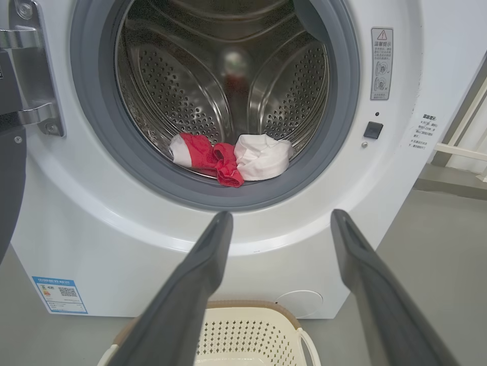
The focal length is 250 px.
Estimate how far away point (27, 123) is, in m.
0.242
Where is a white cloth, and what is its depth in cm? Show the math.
Pixel: (263, 154)
Endpoints: (236, 158), (291, 156)
Apparent size = √((291 − 236)² + (158 − 156)²) = 55 px
Actual size ≈ 9.0 cm
Distance from the camera = focal length × actual size ÷ apparent size = 250 × 9.0 ÷ 55 = 40.9 cm
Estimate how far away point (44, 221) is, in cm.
33.0
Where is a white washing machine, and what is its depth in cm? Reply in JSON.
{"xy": [338, 75], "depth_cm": 29.2}
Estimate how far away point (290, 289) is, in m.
0.467
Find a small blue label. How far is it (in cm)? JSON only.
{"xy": [58, 290], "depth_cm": 40.7}
